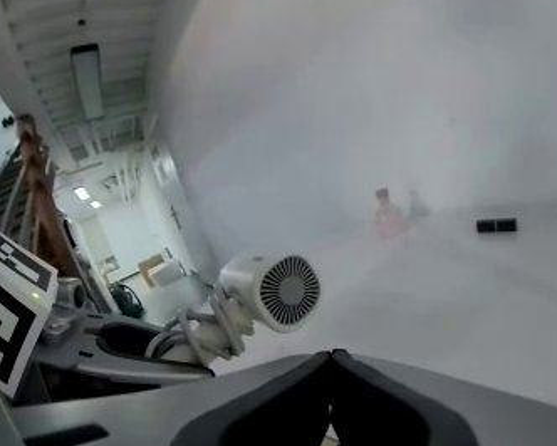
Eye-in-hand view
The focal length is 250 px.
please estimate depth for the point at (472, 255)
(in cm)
31.9 centimeters
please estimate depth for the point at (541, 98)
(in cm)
28.2 centimeters
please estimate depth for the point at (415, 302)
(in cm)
28.5 centimeters
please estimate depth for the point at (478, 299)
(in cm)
23.0 centimeters
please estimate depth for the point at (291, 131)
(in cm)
91.0 centimeters
